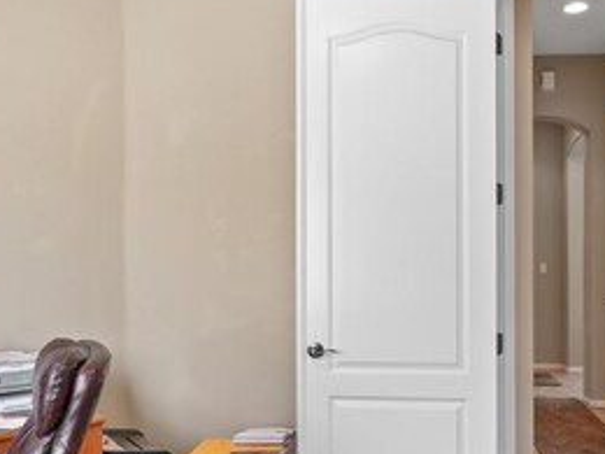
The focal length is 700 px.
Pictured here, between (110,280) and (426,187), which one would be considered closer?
(426,187)

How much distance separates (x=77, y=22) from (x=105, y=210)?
875 millimetres

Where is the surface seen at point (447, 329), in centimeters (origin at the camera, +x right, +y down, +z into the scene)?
(58, 41, 270)

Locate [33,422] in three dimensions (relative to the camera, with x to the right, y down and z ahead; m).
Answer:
(-0.71, 0.53, 1.95)

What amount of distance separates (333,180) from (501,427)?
1190mm

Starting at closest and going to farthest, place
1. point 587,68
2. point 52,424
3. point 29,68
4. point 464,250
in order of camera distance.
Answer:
1. point 52,424
2. point 464,250
3. point 29,68
4. point 587,68

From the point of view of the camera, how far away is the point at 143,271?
348 cm

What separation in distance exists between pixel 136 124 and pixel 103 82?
0.24 meters

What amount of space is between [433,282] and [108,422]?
1.74 metres

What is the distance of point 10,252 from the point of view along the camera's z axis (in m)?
3.18

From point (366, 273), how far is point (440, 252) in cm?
31

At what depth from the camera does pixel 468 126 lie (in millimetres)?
2694

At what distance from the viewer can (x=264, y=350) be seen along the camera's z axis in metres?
3.37

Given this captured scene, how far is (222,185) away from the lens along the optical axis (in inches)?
135

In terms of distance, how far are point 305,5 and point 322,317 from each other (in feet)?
4.21

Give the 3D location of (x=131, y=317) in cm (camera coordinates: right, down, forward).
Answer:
(-81, 44, 348)

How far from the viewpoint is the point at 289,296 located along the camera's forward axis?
3.35 m

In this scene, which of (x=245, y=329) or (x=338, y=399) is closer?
(x=338, y=399)

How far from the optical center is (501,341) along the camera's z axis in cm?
268

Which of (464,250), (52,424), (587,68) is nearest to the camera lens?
(52,424)

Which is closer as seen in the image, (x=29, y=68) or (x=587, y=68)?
(x=29, y=68)

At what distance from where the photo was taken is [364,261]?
2804mm

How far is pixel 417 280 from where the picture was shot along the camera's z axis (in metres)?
2.73
